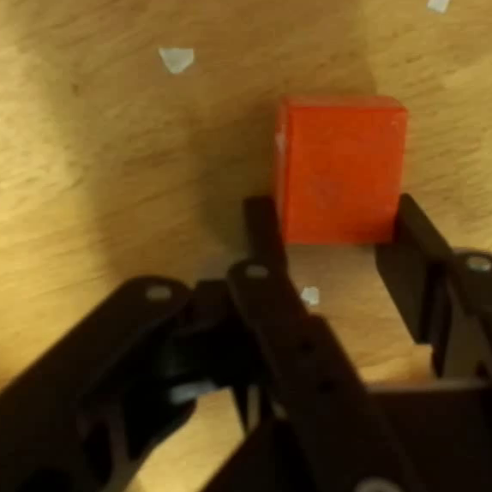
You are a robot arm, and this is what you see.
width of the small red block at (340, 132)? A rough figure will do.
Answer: Just about 3cm.
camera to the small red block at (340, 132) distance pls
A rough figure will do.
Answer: The camera is 14cm from the small red block at (340, 132).
